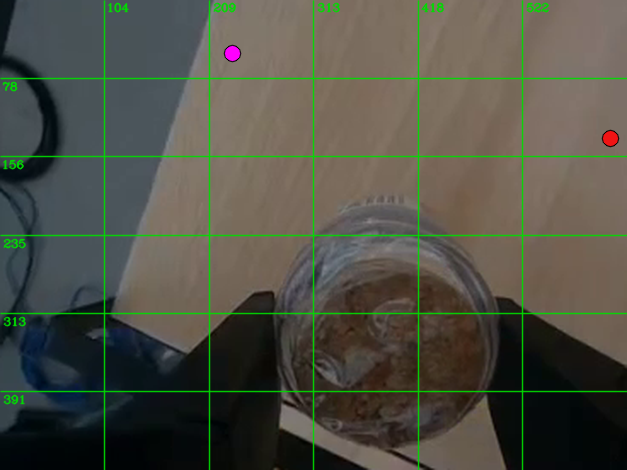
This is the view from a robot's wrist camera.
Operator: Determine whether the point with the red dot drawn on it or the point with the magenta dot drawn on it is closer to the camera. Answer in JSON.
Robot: {"result": "point with the red dot drawn on it"}
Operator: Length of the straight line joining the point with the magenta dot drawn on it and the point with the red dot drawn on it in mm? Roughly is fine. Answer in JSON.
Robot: {"result_mm": 115}
